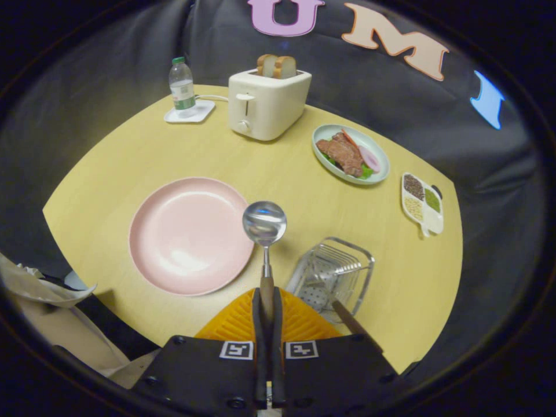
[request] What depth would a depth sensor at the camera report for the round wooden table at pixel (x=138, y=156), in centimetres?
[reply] 35.5 centimeters
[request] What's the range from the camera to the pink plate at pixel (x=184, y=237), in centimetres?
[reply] 27.9 centimeters
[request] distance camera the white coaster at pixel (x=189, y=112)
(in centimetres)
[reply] 42.6 centimeters
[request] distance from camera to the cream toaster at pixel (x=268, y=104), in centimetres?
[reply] 31.3 centimeters
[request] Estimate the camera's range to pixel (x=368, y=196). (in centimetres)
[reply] 37.9 centimeters
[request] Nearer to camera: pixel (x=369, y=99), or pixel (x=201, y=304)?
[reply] pixel (x=201, y=304)
